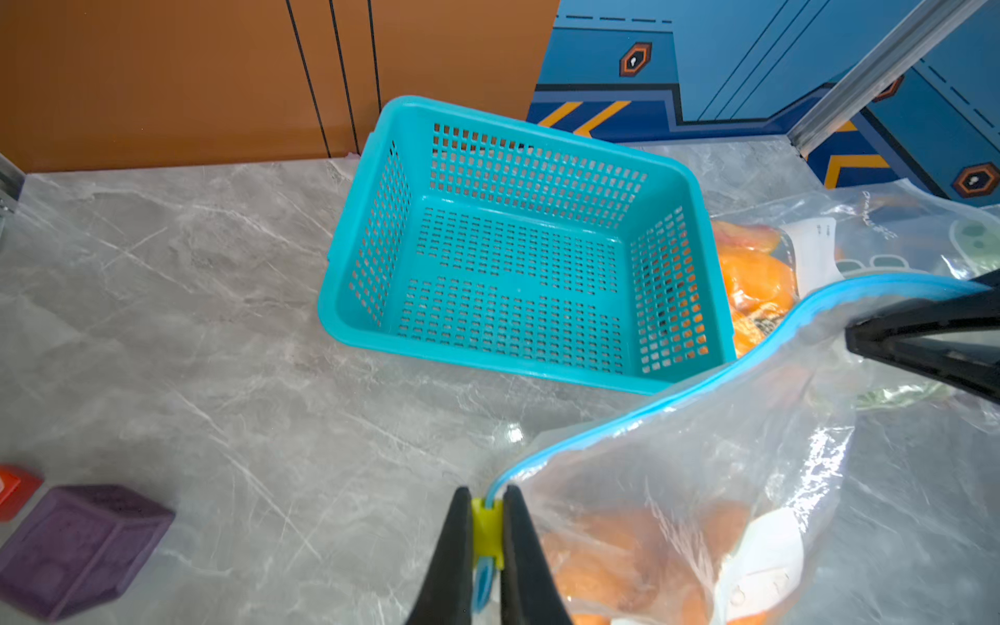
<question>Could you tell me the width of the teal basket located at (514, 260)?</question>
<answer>around 35.5cm</answer>
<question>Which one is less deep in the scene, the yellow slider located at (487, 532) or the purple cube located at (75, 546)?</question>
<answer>the yellow slider</answer>
